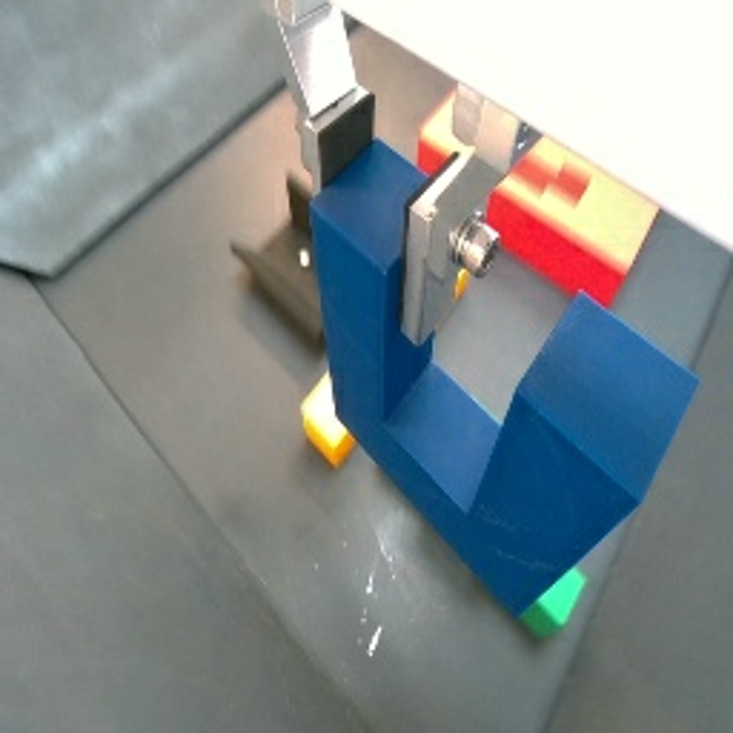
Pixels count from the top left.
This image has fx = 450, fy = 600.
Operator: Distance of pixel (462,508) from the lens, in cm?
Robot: 15.8
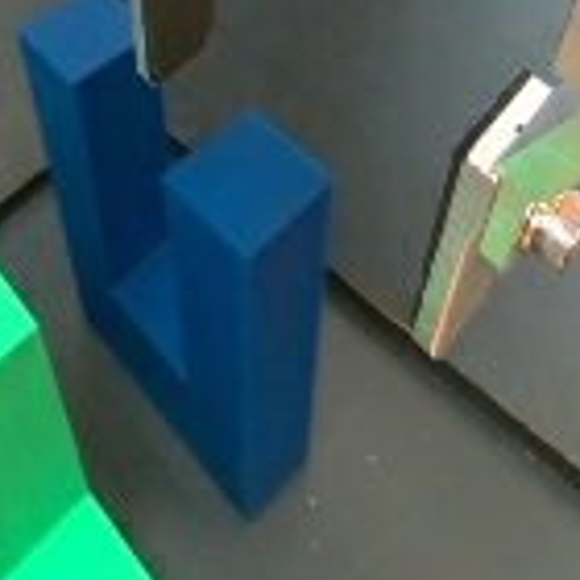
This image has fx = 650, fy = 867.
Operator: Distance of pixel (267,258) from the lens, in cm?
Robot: 15.2
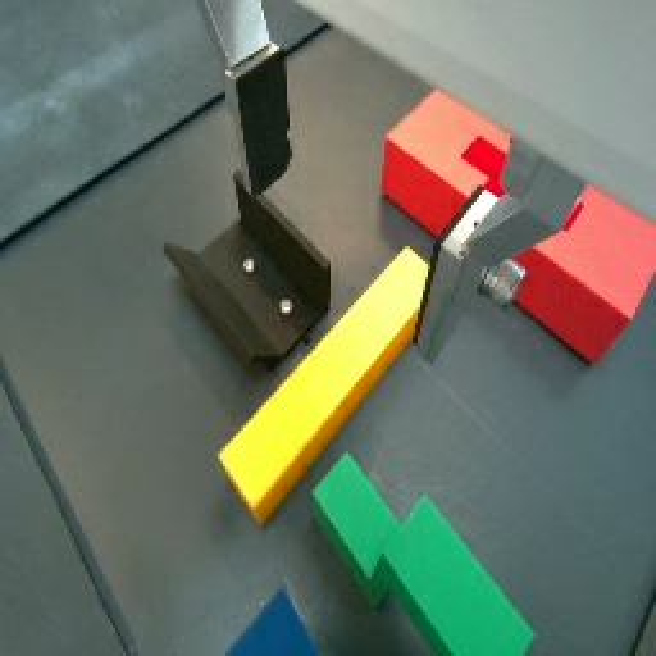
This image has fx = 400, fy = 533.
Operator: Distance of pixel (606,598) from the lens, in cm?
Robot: 26.1
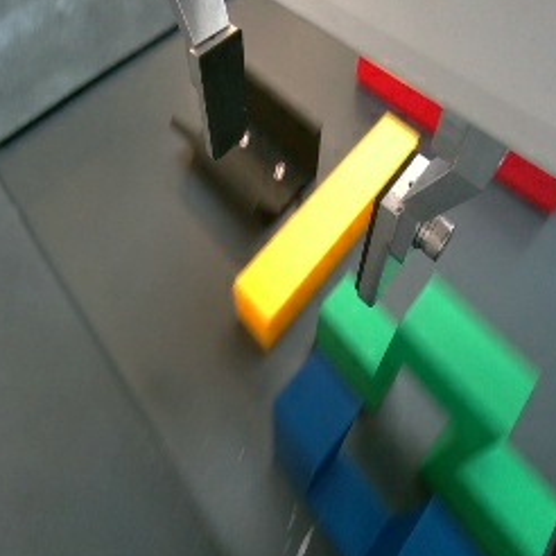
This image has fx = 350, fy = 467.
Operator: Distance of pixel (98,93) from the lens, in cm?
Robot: 41.4
